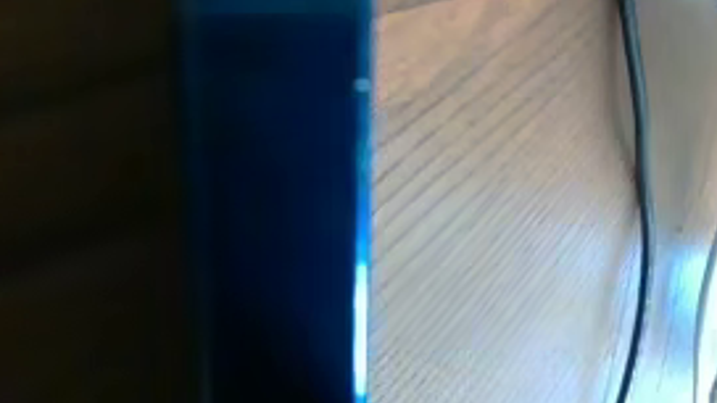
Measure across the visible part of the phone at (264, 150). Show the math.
Physical size: about 1.2 cm
Edges: (188, 150), (370, 150)
Apparent size = 370 - 188 = 182 px
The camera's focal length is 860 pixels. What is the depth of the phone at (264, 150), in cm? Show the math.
Distance from the camera = focal length * physical size / apparent size = 860 * 1.2 / 182 = 5.7 cm
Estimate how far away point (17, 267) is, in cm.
8.8
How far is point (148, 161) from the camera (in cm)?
10.1
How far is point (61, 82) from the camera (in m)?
0.088
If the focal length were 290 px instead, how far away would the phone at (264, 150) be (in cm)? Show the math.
Distance from the camera = focal length * physical size / apparent size = 290 * 1.2 / 182 = 1.9 cm
